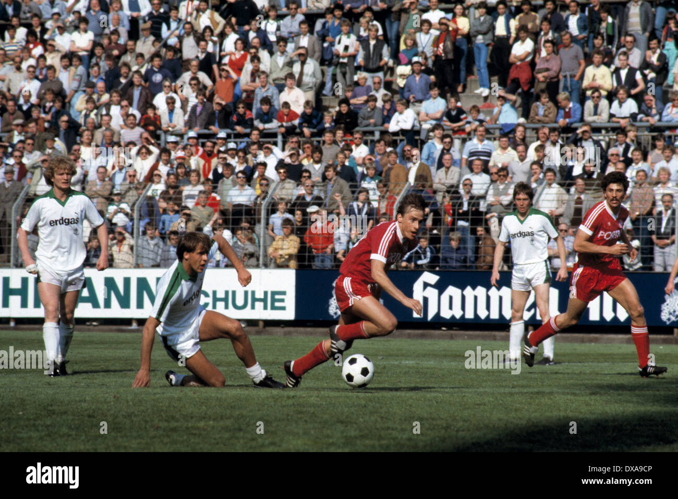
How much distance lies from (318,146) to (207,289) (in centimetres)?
405

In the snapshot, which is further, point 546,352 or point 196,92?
point 196,92

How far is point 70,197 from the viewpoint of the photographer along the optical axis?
10086mm

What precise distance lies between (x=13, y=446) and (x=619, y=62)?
17.3 metres

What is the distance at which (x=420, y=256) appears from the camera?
701 inches

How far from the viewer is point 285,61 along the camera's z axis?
22.5 meters

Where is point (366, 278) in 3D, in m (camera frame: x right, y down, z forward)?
(0.27, 0.29, 8.40)

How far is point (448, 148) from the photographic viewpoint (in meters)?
18.6

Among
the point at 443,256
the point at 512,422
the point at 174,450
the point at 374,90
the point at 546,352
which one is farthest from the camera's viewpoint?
the point at 374,90

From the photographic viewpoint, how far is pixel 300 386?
8578 mm

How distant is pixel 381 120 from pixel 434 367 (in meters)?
10.8

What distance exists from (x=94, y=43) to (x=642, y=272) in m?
17.3

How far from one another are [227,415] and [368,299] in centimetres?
232

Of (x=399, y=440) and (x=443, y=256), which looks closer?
(x=399, y=440)

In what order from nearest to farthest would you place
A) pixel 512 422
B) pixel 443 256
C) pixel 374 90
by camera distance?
pixel 512 422 < pixel 443 256 < pixel 374 90

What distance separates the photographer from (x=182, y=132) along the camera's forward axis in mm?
22703

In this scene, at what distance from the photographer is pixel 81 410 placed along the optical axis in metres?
6.64

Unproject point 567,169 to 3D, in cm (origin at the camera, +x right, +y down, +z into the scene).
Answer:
(480, -168, 1792)

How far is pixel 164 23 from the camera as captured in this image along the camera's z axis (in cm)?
2569

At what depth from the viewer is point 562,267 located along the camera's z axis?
11.6 meters

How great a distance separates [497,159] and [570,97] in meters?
2.89

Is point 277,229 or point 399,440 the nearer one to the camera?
point 399,440

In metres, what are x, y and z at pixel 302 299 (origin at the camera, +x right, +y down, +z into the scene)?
(-0.78, 1.08, 18.44)
